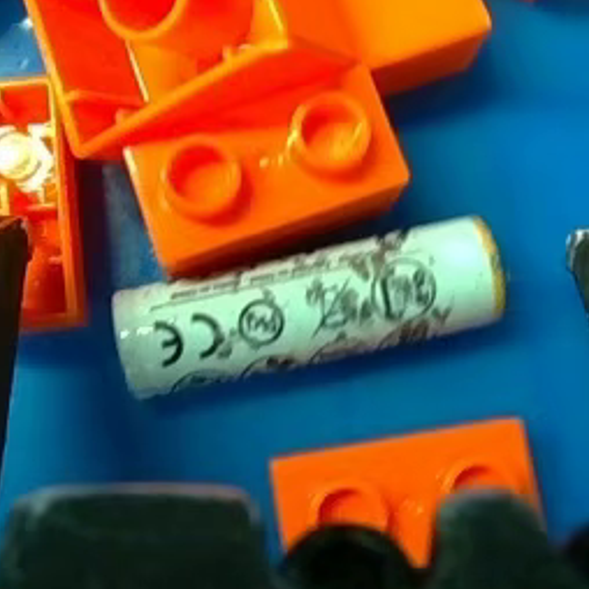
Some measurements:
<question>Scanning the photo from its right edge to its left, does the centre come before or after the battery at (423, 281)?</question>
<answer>after</answer>
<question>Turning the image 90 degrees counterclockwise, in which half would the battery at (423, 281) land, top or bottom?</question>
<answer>top</answer>
